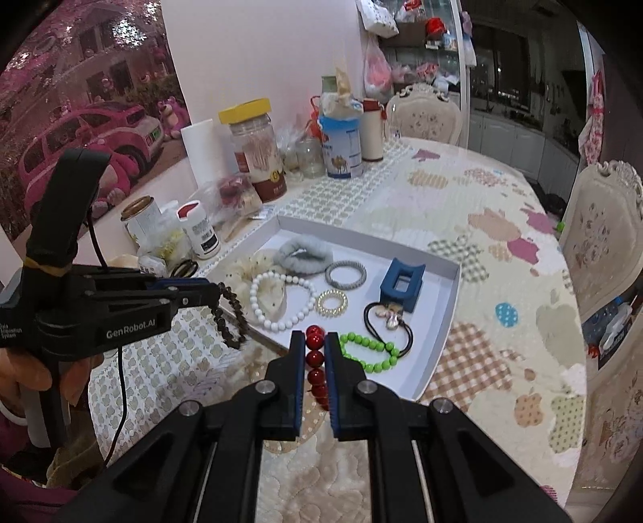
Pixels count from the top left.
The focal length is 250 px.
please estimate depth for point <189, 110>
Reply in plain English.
Approximately 0.443 meters.
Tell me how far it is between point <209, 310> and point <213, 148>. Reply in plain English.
Somewhere around 0.376 meters.
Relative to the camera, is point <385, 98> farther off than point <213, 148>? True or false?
True.
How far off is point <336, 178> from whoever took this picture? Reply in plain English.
Depth: 0.616 meters.
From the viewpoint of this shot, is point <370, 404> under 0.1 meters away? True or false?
True.
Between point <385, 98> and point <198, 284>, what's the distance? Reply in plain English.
Estimated: 1.544 meters.
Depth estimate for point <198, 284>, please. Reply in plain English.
The depth is 0.178 meters.
